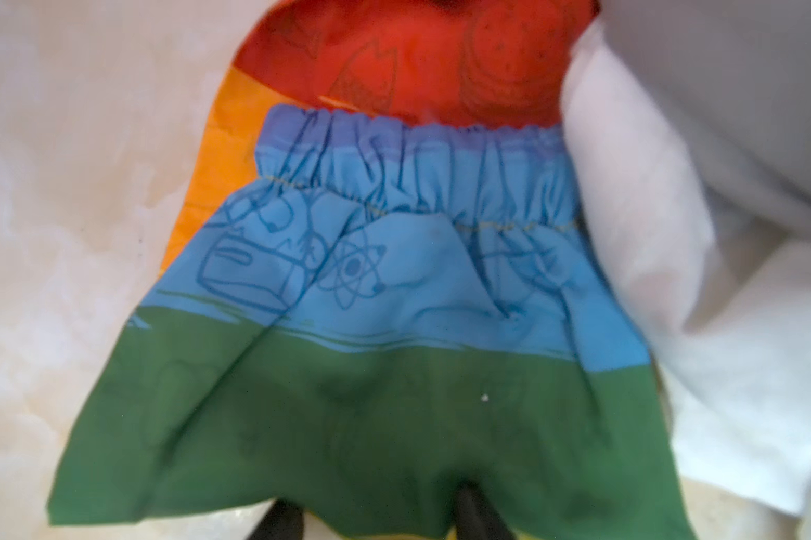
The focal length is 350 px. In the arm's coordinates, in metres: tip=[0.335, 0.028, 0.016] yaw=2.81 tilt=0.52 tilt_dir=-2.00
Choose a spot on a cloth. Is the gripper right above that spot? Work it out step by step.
Cloth: pixel (789, 384)
Spot straight below the gripper: (374, 503)
Error right in the picture ≈ 0.080 m
Error up in the picture ≈ 0.035 m
Picture right, in the arm's axes = (cos(yaw), sin(yaw)) = (cos(2.81), sin(2.81)) = (-0.946, 0.326)
Picture up, in the arm's axes = (-sin(yaw), cos(yaw)) = (-0.326, -0.946)
Move = error right · picture right + error up · picture up = 0.080 · (-0.946, 0.326) + 0.035 · (-0.326, -0.946) = (-0.087, -0.007) m
Target = tip + move = (0.335, 0.028) + (-0.087, -0.007) = (0.248, 0.021) m
Distance to move = √((-0.087)² + (-0.007)²) = 0.087 m
Lined up (within 0.02 m)? 0.087 ≥ 0.02, so no
